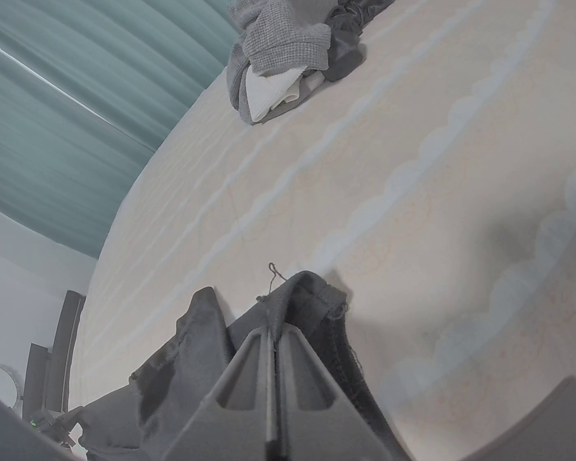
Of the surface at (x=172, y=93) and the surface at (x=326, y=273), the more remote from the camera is the surface at (x=172, y=93).
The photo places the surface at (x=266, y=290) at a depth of 5.5 inches.
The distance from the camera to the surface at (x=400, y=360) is 3.1 inches.
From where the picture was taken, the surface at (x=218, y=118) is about 16.5 inches away.
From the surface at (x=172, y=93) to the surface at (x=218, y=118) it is 43.9 inches.
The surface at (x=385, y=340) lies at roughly 3.4 inches from the camera.
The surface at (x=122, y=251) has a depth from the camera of 20.4 inches.
